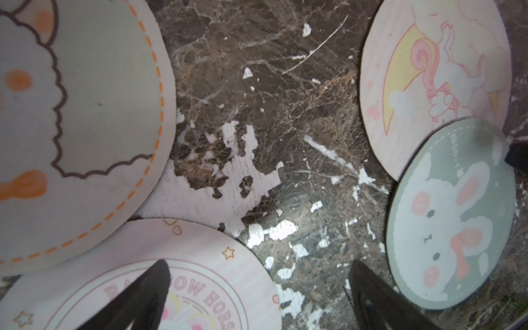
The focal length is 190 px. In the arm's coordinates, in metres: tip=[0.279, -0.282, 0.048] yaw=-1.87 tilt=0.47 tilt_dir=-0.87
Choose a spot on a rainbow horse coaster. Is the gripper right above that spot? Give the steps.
Rainbow horse coaster: at (200, 257)
Spot straight below the gripper: (245, 235)
Error right in the image ~ -0.032 m
Error up in the image ~ -0.010 m
Image right, in the arm's axes = (cos(yaw), sin(yaw)) = (cos(-1.87), sin(-1.87)) = (-0.295, -0.956)
Image up, in the arm's axes = (-sin(yaw), cos(yaw)) = (0.956, -0.295)
Move = error right * image right + error up * image up = -0.032 * (-0.295, -0.956) + (-0.010) * (0.956, -0.295) = (0.000, 0.034) m
Target = tip + move = (0.279, -0.282) + (0.000, 0.034) = (0.279, -0.248) m
Length of the move = sqrt(0.000**2 + 0.034**2) = 0.034 m
Lined up (within 0.02 m)? 0.034 >= 0.02, so no
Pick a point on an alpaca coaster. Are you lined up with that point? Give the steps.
Alpaca coaster: at (100, 100)
Spot straight below the gripper: (245, 235)
Error right in the image ~ -0.081 m
Error up in the image ~ 0.084 m
Image right, in the arm's axes = (cos(yaw), sin(yaw)) = (cos(-1.87), sin(-1.87)) = (-0.295, -0.956)
Image up, in the arm's axes = (-sin(yaw), cos(yaw)) = (0.956, -0.295)
Move = error right * image right + error up * image up = -0.081 * (-0.295, -0.956) + 0.084 * (0.956, -0.295) = (0.104, 0.053) m
Target = tip + move = (0.279, -0.282) + (0.104, 0.053) = (0.383, -0.229) m
Length of the move = sqrt(0.104**2 + 0.053**2) = 0.117 m
Lined up (within 0.02 m)? 0.117 >= 0.02, so no
